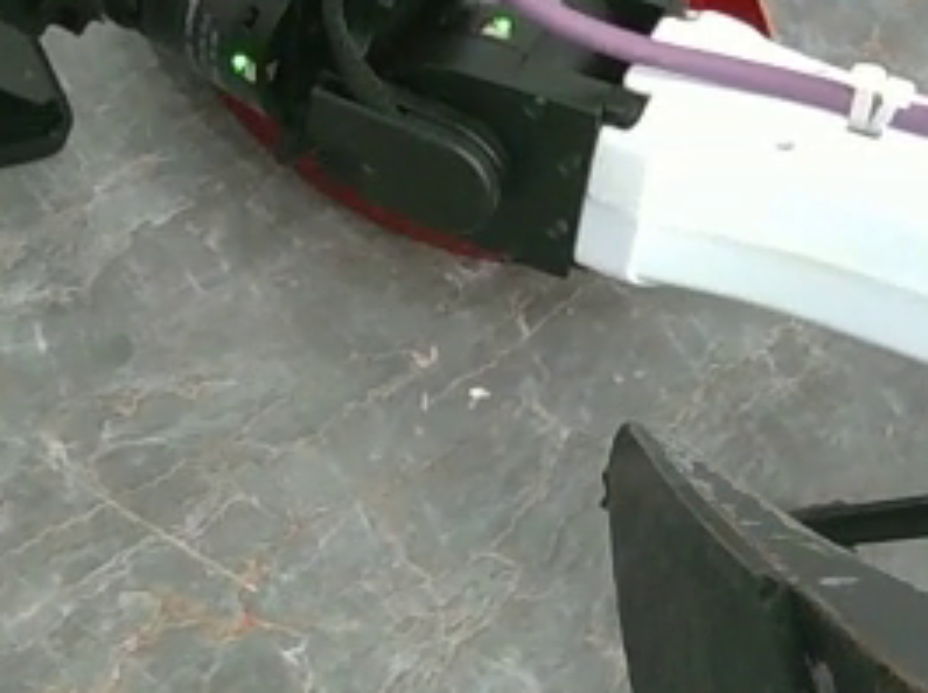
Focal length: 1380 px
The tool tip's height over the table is 28.2 cm.
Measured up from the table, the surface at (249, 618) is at 0.0 cm.
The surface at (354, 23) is 16.8 cm above the table.
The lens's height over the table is 41.1 cm.
